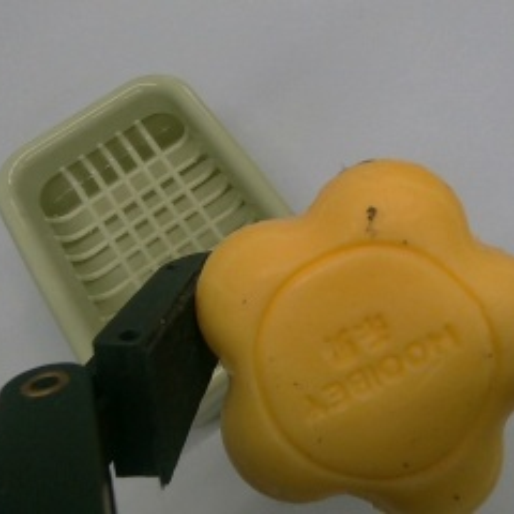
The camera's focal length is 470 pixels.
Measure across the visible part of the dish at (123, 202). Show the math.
Physical size ≈ 8.3 cm
Edges: (31, 269), (224, 130)
Size in the image = √((224 − 31)² + (269 − 130)²) = 238 px
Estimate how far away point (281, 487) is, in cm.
6.9
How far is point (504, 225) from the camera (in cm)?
18.8
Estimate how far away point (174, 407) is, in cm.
7.4
